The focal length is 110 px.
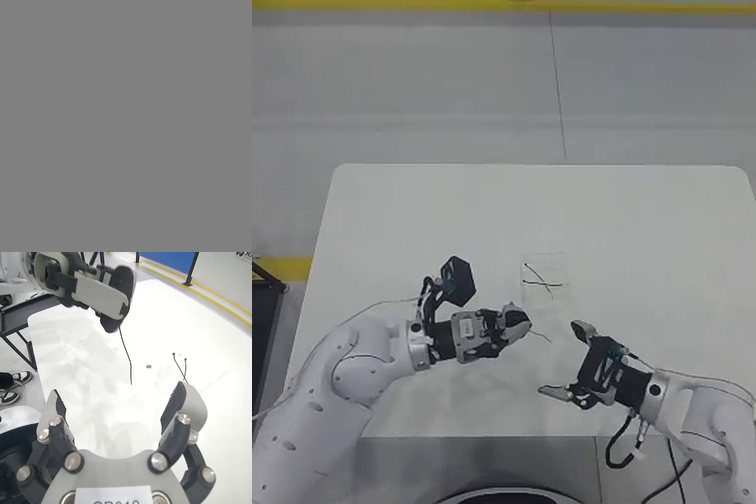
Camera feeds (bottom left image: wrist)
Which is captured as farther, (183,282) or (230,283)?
(183,282)

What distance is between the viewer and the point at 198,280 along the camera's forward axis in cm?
144.0

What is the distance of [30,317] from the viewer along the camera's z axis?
1.231 feet

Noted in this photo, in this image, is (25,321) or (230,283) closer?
(25,321)

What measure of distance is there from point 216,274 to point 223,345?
1.659 metres

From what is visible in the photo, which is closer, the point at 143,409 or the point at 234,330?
the point at 143,409

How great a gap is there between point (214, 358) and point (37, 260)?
0.385 meters

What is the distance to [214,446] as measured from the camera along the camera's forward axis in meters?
0.200

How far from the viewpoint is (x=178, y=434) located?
6.9 centimetres

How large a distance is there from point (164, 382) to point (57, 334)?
331 mm

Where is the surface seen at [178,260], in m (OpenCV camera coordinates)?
(0.720, -1.599, 1.454)

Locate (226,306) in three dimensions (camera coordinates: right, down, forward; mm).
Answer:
(1187, -842, 1311)

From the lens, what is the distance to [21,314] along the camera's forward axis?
27.40 inches

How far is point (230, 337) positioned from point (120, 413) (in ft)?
1.287

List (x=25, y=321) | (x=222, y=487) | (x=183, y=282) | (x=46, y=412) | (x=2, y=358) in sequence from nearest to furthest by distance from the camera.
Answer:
(x=46, y=412) → (x=222, y=487) → (x=25, y=321) → (x=2, y=358) → (x=183, y=282)

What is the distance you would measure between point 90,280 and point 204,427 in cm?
27.6

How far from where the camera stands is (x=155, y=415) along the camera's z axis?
22.4 centimetres

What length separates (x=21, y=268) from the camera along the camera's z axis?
0.510 ft

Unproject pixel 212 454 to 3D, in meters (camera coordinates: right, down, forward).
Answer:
(0.147, 0.131, 0.194)

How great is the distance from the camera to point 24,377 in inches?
31.15

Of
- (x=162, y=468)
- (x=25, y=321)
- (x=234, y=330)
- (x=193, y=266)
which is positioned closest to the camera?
(x=162, y=468)

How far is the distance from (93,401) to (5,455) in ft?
1.799

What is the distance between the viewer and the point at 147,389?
0.826 ft
